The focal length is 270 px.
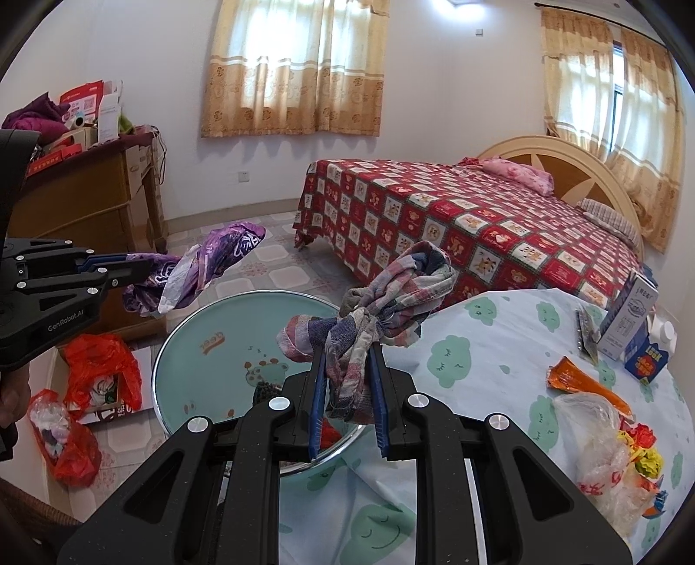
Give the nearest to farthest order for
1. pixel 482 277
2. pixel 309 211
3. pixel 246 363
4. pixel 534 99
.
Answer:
pixel 246 363 → pixel 482 277 → pixel 309 211 → pixel 534 99

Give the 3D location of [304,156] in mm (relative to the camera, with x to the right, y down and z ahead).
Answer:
(-329, -1083, 2061)

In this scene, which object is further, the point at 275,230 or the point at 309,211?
the point at 275,230

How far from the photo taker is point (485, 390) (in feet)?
0.68

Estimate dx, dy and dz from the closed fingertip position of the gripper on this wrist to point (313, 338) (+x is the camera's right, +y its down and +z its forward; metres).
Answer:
(-0.016, -0.011, -0.002)

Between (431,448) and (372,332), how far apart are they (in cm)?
6.7

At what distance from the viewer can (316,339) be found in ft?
0.42

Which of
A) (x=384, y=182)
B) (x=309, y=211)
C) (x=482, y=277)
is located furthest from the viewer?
(x=309, y=211)

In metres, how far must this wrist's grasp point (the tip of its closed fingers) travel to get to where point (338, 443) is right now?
0.09

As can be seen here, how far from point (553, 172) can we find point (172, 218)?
3.25 meters

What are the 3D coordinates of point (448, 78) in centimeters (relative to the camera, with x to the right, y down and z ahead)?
(119.3, -235.8, 220.5)

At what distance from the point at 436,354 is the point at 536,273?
0.45m

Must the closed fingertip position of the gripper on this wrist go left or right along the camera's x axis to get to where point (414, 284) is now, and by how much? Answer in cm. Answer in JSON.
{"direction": "right", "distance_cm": 3.4}

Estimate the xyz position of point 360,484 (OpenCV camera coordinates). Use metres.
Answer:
(0.012, 0.150, 0.162)

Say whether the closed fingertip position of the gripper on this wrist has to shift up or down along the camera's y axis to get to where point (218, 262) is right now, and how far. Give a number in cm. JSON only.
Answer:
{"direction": "up", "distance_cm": 5.5}

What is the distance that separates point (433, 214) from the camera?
74.4 cm

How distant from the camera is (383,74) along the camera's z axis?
1.83 meters

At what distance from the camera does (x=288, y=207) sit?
224.0 centimetres

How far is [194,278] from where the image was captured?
0.620 ft

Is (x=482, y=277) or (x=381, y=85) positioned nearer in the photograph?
(x=482, y=277)

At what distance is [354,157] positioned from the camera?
2301mm

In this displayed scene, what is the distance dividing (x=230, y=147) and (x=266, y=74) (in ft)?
2.04

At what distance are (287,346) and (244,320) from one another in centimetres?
21.9

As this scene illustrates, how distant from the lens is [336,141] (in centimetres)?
211.6

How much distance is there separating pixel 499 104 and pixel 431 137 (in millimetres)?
911

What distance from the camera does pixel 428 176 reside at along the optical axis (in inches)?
46.21
